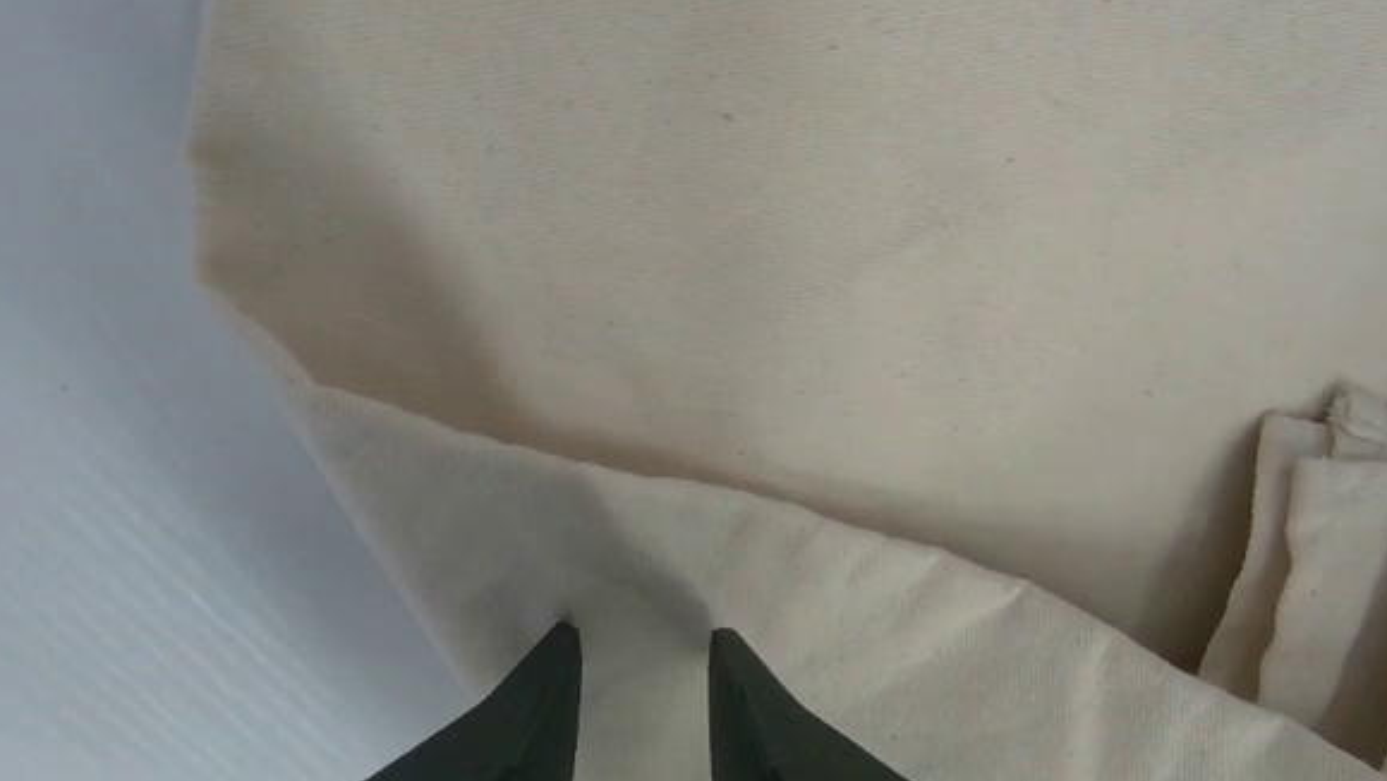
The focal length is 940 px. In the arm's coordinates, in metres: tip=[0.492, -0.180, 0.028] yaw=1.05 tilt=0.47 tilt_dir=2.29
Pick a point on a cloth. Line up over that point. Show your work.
Cloth: pixel (676, 279)
Going straight down, the gripper lands at: (640, 645)
Error right in the picture ≈ 0.005 m
Error up in the picture ≈ 0.057 m
Picture right, in the arm's axes = (cos(yaw), sin(yaw)) = (cos(1.05), sin(1.05)) = (0.498, 0.867)
Picture up, in the arm's axes = (-sin(yaw), cos(yaw)) = (-0.867, 0.498)
Move = error right × picture right + error up × picture up = 0.005 × (0.498, 0.867) + 0.057 × (-0.867, 0.498) = (-0.047, 0.033) m
Target = tip + move = (0.492, -0.180) + (-0.047, 0.033) = (0.445, -0.147) m
Length of the move = √((-0.047)² + 0.033²) = 0.057 m
Lined up before the move (within 0.02 m)? 0.057 ≥ 0.02, so no
